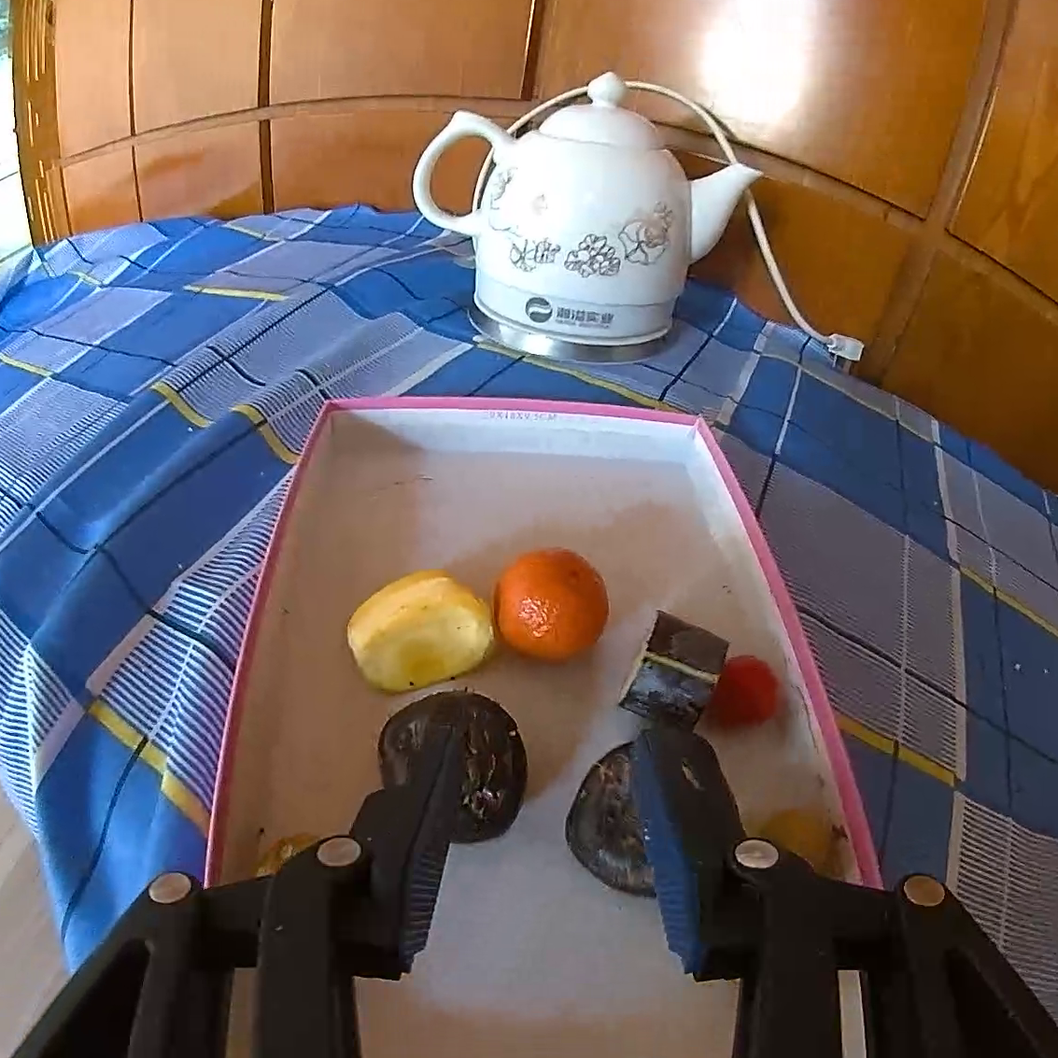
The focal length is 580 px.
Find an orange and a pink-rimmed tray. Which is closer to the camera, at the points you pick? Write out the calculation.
Orange: at (550, 592), depth ≈ 18.5 cm
Pink-rimmed tray: at (545, 1022), depth ≈ 12.9 cm
Depths: 12.9 < 18.5
Answer: pink-rimmed tray
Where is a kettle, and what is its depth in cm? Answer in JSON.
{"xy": [586, 230], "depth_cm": 29.2}
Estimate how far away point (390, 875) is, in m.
0.075
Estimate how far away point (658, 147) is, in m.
0.282
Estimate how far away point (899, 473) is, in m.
0.338
